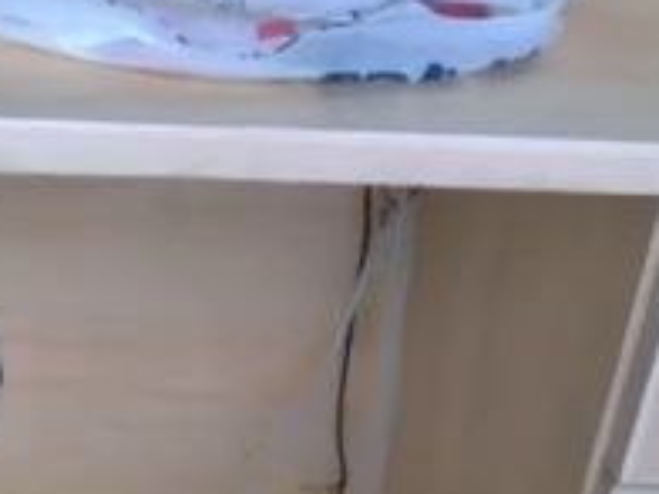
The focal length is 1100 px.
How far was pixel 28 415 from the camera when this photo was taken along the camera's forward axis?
996mm

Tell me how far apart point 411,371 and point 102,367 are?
28.8cm

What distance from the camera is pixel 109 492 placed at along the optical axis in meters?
1.043

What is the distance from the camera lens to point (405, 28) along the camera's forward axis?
1.262ft

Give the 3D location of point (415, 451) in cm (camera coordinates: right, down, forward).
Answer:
(6.9, 16.4, 85.2)

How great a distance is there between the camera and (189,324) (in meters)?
0.946

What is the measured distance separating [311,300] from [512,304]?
0.373m

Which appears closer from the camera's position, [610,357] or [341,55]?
[341,55]

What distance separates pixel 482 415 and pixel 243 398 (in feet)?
1.284

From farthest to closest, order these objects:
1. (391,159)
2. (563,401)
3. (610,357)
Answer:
(563,401) → (610,357) → (391,159)

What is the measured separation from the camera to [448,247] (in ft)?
2.452

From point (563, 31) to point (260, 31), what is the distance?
14.0cm

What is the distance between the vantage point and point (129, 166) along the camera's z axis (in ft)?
1.150

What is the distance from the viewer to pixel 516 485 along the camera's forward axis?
0.561 meters

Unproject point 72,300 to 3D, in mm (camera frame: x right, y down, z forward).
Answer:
(-216, 49, 934)

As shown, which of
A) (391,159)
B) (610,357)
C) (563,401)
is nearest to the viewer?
(391,159)

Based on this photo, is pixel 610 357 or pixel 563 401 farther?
pixel 563 401

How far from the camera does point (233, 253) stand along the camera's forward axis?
91.1 centimetres

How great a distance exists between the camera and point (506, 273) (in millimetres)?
597

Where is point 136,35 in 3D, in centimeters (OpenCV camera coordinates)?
(-6.3, -6.8, 37.4)

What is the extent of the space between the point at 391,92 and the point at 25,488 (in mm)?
783

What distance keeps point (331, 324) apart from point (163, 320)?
144 millimetres
